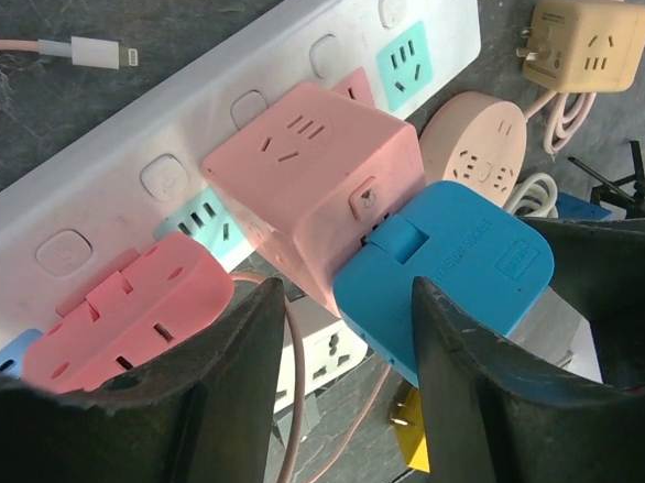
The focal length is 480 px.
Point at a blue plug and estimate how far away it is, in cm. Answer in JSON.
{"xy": [439, 267], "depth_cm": 15.9}
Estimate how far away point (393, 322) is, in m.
0.15
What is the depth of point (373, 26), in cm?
21.2
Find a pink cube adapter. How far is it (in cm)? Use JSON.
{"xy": [313, 173], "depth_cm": 15.8}
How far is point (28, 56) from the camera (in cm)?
15.8
